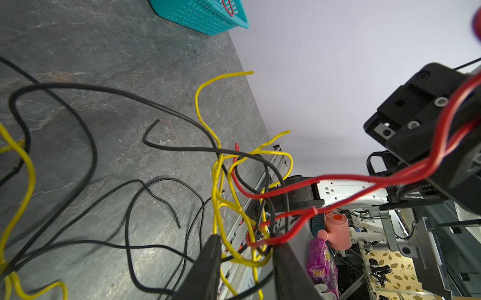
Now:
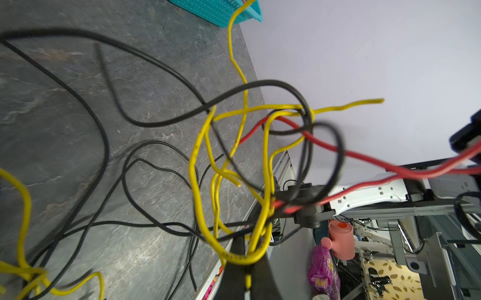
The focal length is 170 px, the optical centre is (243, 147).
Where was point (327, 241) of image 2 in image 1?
[323, 233]
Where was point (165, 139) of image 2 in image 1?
[162, 144]
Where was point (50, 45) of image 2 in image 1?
[56, 68]
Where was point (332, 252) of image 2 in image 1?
[329, 243]
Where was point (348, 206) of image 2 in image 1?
[335, 199]
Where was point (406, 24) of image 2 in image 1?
[383, 24]
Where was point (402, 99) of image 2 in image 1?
[385, 93]
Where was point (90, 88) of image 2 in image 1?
[92, 103]
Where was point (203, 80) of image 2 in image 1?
[195, 87]
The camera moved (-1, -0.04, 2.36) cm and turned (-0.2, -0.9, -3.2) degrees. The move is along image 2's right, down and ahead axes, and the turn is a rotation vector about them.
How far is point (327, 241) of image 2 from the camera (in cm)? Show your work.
Same point in image 1: (323, 233)
Lens distortion: small, but non-square pixels can throw off triangulation
Depth: about 66.8 cm
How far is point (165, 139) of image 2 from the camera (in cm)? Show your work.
Same point in image 1: (162, 144)
Lens distortion: small
With the camera's turn undone = (162, 144) rotated by (0.2, 0.9, 3.2) degrees = (166, 139)
Disparity in x = 166 - 165 = 1 px, too small to triangulate
Depth: about 23.8 cm
